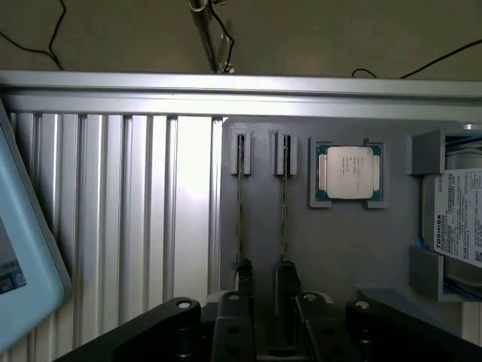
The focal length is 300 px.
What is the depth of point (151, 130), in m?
0.259
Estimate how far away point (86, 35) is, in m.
1.105
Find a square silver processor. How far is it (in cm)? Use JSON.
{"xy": [349, 175], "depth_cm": 23.4}
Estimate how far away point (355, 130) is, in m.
0.250
